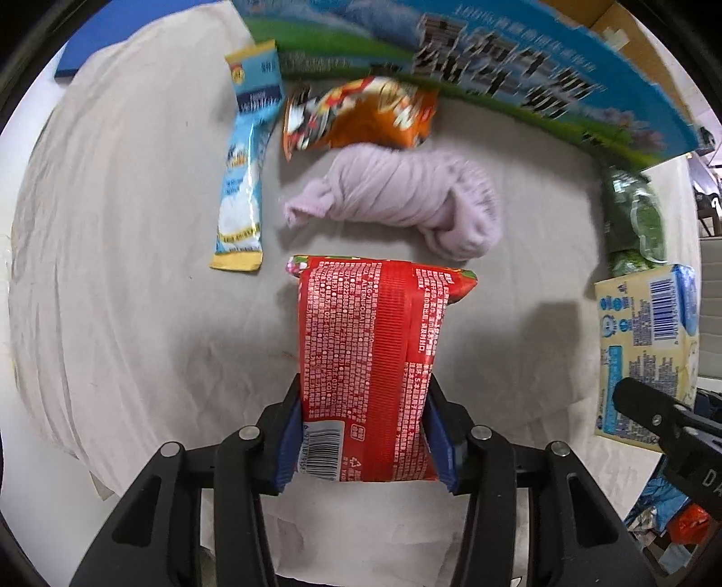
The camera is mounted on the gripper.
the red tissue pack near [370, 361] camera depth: 8.6 cm.
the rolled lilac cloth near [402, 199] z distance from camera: 9.9 cm.
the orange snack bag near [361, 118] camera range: 10.5 cm.
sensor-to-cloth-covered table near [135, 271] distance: 11.4 cm.
